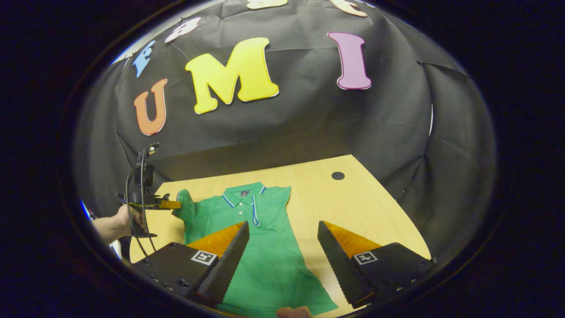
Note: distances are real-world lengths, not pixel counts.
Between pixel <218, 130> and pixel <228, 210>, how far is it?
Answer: approx. 34.3 centimeters
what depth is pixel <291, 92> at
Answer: approx. 43.4 centimeters
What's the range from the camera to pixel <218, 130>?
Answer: approx. 50.3 centimeters
